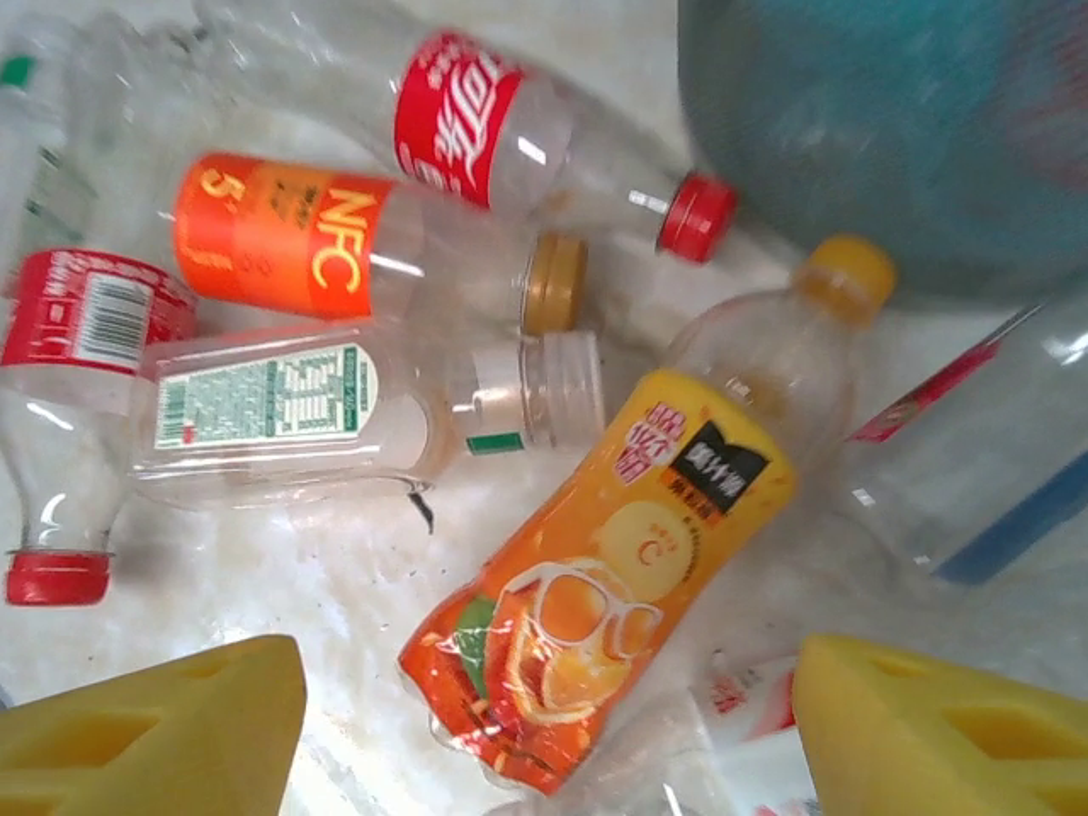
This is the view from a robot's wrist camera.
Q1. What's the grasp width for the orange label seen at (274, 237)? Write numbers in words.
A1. Seven centimetres

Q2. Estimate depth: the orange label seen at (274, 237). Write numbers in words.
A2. Twenty-three centimetres

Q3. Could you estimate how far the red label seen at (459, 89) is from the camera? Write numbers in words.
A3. Twenty-four centimetres

